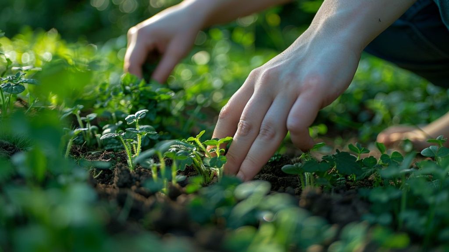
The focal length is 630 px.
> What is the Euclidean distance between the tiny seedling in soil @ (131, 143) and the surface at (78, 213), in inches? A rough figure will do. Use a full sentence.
distance from the tiny seedling in soil @ (131, 143) to the surface at (78, 213) is roughly 9 in
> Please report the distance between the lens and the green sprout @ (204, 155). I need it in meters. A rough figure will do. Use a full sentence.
The distance between the lens and the green sprout @ (204, 155) is 0.69 m.
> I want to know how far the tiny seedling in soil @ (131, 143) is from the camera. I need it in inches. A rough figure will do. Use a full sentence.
The distance between the lens and the tiny seedling in soil @ (131, 143) is 26 in.
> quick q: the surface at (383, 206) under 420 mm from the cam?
No
